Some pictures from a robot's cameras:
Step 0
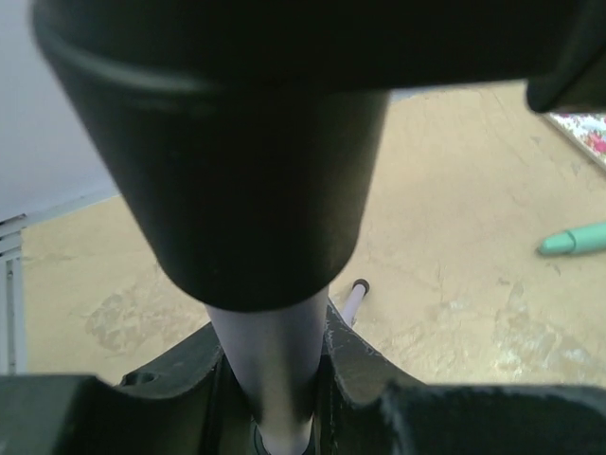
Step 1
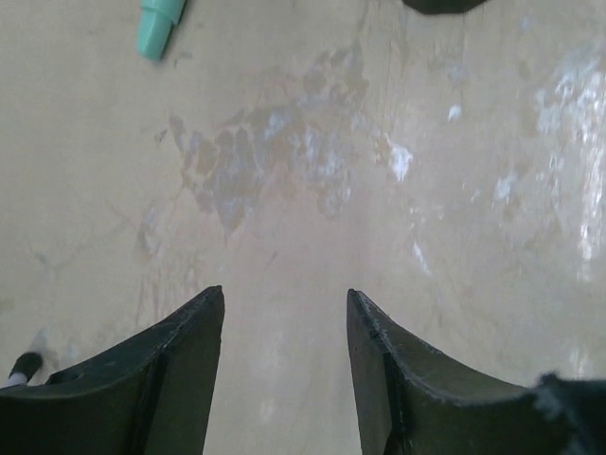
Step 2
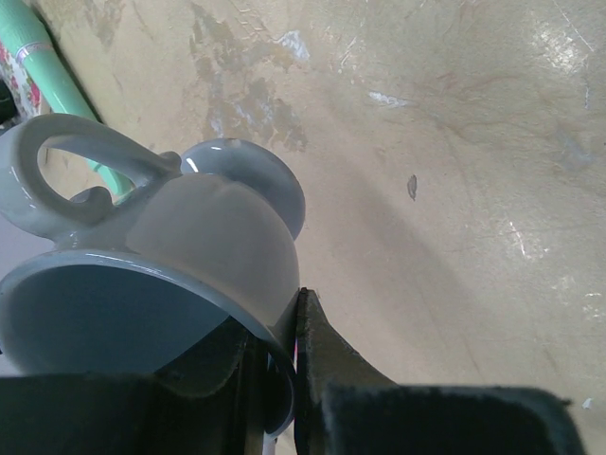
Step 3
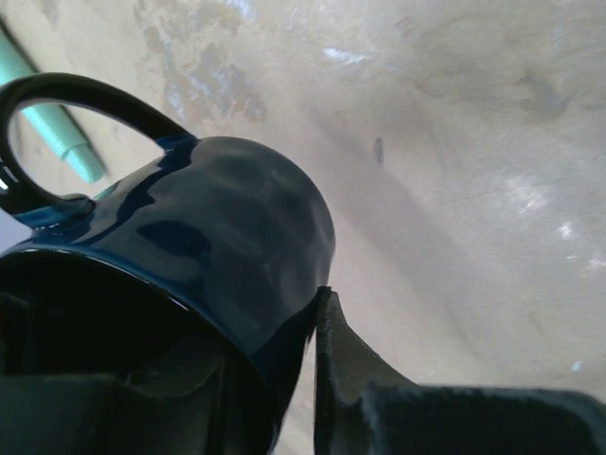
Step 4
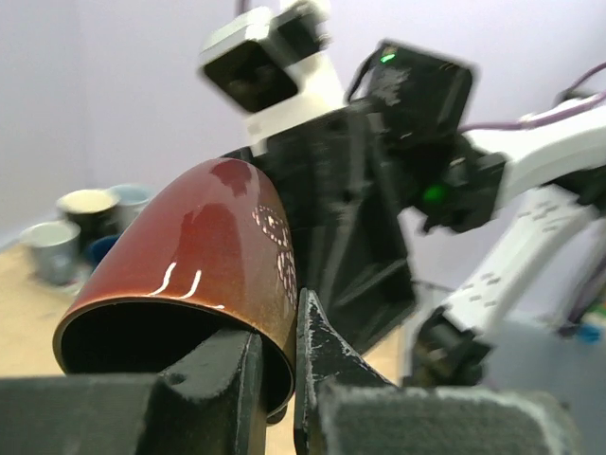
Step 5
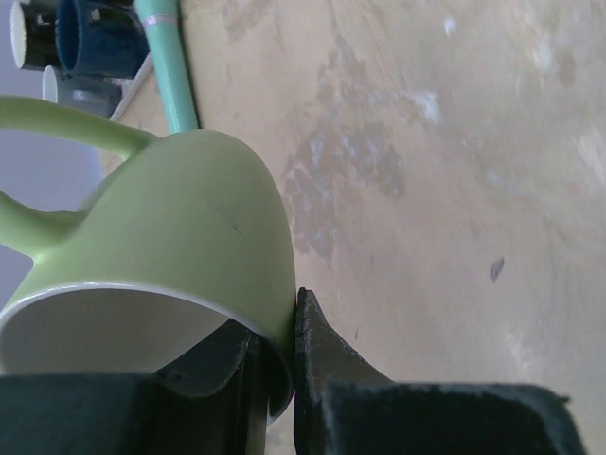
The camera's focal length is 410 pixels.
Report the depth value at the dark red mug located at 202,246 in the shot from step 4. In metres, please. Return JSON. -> {"estimate_m": 0.112}
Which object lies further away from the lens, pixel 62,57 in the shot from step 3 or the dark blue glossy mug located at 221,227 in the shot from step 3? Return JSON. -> {"estimate": "pixel 62,57 in the shot from step 3"}
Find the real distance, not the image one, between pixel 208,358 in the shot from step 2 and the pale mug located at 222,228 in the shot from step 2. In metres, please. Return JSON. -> {"estimate_m": 0.040}
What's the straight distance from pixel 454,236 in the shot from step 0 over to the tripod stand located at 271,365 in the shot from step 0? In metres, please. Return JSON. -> {"estimate_m": 0.500}
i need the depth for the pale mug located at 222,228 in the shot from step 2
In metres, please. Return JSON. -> {"estimate_m": 0.114}
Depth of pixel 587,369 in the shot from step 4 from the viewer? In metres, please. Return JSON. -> {"estimate_m": 0.693}
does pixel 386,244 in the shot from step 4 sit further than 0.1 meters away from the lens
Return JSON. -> {"estimate": true}
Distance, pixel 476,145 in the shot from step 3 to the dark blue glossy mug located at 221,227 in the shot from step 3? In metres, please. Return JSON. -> {"estimate_m": 0.127}
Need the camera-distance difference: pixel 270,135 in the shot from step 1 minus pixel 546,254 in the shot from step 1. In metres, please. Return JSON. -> {"estimate_m": 0.069}
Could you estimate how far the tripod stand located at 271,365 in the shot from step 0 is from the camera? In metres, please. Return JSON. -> {"estimate_m": 0.083}
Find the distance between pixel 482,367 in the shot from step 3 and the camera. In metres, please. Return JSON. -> {"estimate_m": 0.240}
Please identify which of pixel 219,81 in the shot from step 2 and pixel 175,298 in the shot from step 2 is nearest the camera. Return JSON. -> {"estimate": "pixel 175,298 in the shot from step 2"}
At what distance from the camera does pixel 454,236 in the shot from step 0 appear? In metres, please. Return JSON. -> {"estimate_m": 0.537}
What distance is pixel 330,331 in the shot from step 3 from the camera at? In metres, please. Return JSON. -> {"estimate_m": 0.099}
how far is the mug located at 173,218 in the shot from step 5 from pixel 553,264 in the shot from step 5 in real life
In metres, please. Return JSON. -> {"estimate_m": 0.204}
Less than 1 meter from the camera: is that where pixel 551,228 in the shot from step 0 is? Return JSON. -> {"estimate": true}
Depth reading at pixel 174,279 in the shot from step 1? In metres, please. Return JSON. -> {"estimate_m": 0.337}
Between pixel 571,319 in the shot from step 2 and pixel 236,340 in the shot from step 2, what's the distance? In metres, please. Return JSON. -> {"estimate_m": 0.187}
